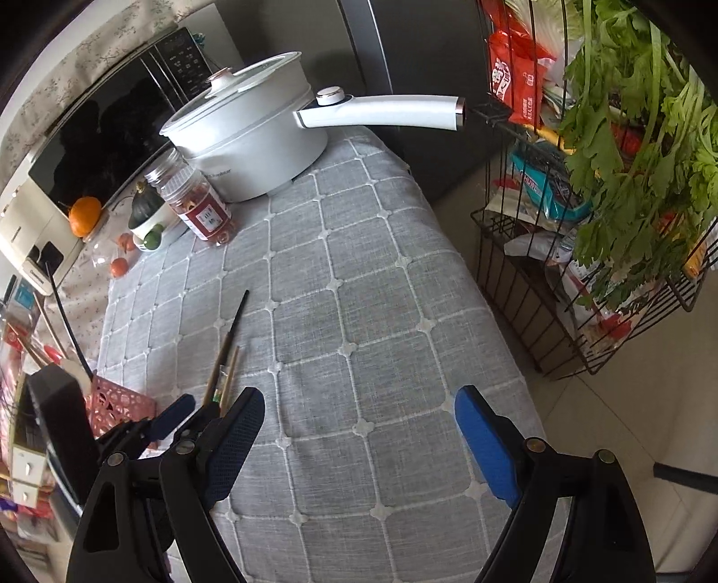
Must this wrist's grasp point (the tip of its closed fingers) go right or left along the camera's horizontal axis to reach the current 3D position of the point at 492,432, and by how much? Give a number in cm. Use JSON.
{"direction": "right", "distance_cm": 4.3}

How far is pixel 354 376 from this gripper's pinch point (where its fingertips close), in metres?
0.10

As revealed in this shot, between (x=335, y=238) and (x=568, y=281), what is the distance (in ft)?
0.91

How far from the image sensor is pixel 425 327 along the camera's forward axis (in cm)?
23.1

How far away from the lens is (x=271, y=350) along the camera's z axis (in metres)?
0.26

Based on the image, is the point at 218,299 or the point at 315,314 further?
the point at 218,299

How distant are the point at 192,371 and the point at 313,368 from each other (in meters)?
0.15

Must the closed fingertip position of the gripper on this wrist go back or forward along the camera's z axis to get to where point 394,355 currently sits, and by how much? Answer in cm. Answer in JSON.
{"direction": "forward", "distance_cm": 9.8}

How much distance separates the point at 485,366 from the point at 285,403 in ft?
0.57

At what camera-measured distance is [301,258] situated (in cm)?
29.9

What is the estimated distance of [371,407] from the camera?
212mm

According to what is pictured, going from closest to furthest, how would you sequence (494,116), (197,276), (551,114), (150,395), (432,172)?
(551,114), (494,116), (150,395), (197,276), (432,172)

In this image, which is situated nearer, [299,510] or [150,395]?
[299,510]

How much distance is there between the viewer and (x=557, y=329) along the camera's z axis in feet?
1.02

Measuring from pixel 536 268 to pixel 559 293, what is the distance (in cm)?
5.2

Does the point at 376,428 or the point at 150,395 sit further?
the point at 150,395

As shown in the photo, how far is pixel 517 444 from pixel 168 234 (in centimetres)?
50.0

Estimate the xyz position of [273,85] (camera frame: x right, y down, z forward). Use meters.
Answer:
(-0.105, -0.276, 0.232)

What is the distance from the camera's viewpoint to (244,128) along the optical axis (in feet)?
0.85

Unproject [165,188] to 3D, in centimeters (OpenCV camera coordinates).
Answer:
(-25.1, -16.3, 26.0)

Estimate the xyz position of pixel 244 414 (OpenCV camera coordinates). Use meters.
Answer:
(-0.044, 0.037, 0.092)

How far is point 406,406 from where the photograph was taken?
0.20 meters

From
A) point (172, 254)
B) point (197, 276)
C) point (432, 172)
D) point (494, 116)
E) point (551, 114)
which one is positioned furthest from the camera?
point (432, 172)

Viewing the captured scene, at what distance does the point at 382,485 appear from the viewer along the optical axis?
181 millimetres

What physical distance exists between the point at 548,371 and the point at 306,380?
1.322 feet

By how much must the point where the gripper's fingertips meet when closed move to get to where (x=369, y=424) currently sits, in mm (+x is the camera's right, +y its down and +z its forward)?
(6, 49, 77)

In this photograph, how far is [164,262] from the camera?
377mm
